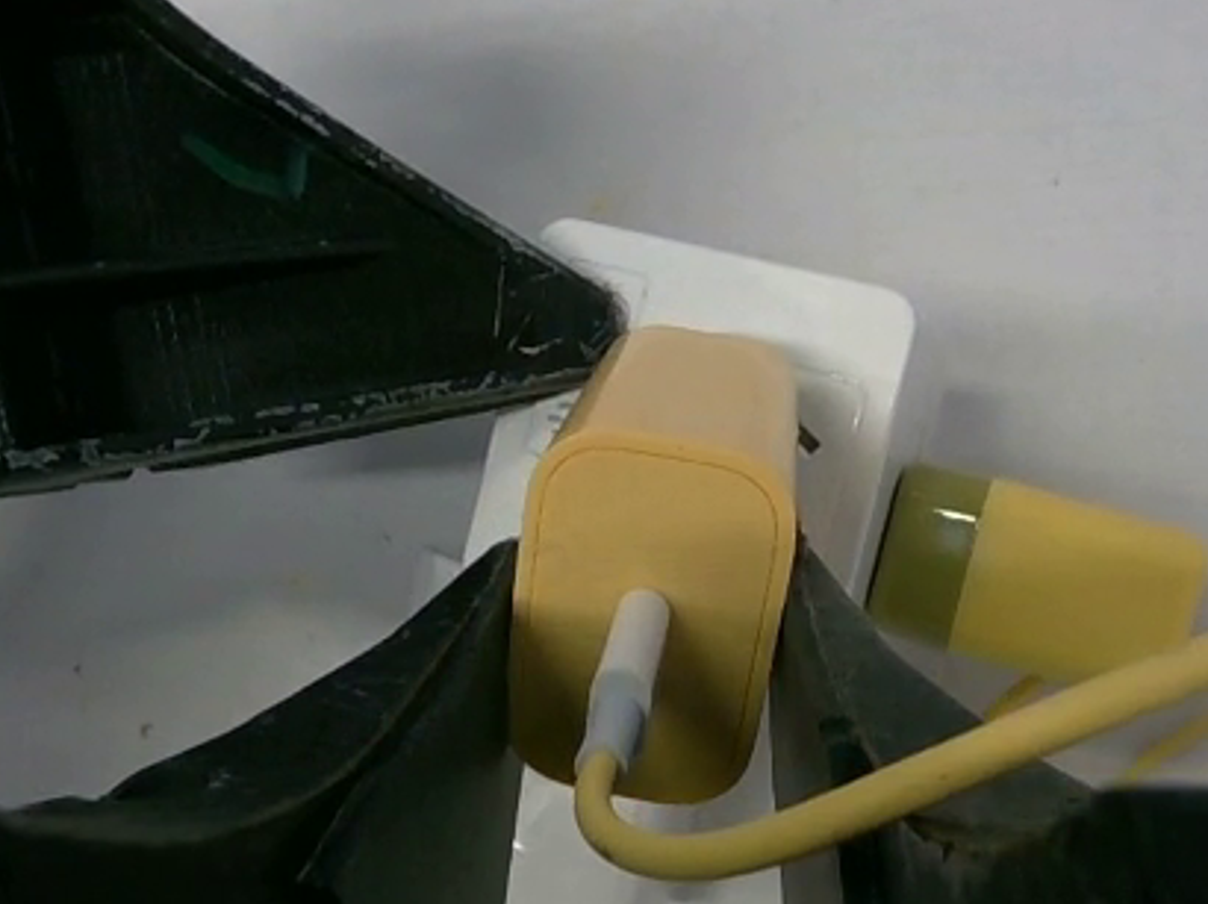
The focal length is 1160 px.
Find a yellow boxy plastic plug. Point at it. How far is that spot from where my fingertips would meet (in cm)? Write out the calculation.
Where the fingertips would meet: pixel (648, 576), depth ≈ 14.9 cm
Yellow boxy plastic plug: pixel (661, 496), depth ≈ 12.2 cm
Ahead = object depth - fingertip depth = 12.2 - 14.9 = -2.7 cm
Right of the fingertips ≈ 0.2 cm
Down from the fingertips ≈ -1.2 cm
Total distance = sqrt(ahead^2 + right^2 + down^2) = sqrt((-2.7)^2 + 0.2^2 + (-1.2)^2) = 3.0 cm
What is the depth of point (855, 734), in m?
0.088
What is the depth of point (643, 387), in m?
0.138
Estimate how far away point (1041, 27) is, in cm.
25.4
